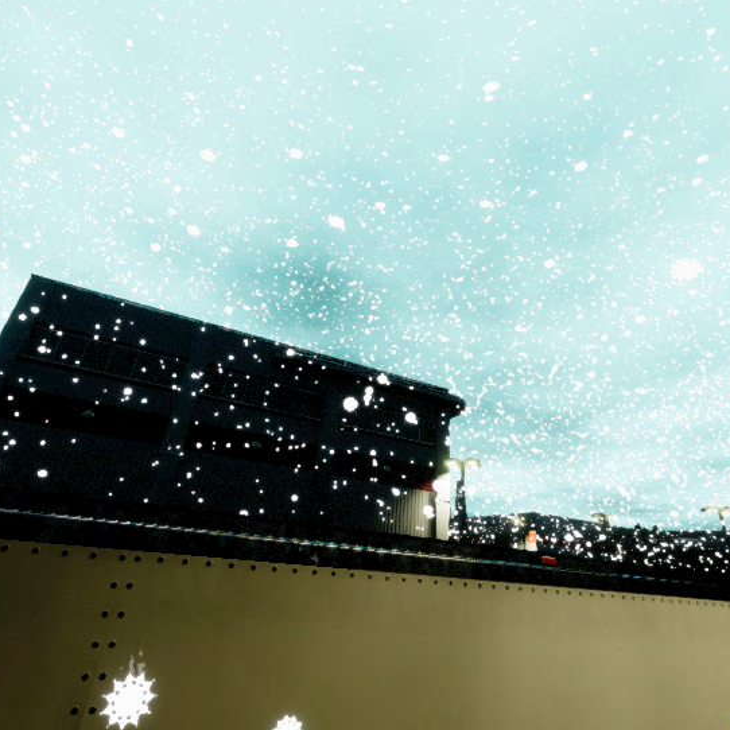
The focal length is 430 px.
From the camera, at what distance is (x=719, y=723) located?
3.52 metres

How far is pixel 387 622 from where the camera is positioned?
8.79 ft

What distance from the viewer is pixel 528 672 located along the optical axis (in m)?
2.97

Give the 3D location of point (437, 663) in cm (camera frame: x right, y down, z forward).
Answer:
(45, 182, 273)

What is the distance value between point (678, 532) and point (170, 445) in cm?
6647

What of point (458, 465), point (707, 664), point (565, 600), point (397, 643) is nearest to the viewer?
point (397, 643)

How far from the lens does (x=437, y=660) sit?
273 cm

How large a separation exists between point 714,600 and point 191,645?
446 cm

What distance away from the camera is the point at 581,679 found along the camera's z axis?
123 inches

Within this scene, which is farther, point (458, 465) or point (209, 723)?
point (458, 465)

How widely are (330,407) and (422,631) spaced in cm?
2347

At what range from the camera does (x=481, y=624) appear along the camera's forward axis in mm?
2937

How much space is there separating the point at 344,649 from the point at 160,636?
98cm

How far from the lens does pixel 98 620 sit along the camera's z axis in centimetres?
212

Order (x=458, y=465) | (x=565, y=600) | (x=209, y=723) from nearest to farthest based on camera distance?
1. (x=209, y=723)
2. (x=565, y=600)
3. (x=458, y=465)

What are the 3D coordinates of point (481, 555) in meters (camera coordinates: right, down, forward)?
(0.84, 1.37, 3.15)

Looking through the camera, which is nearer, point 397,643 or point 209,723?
point 209,723

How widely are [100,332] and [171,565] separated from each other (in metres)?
23.7

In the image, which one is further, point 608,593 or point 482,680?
point 608,593

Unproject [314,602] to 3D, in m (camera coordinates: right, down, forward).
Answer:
(-0.28, 1.36, 2.54)

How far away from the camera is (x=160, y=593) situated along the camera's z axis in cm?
225

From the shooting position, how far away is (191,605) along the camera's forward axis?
2.29m

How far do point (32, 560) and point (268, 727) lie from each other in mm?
1406
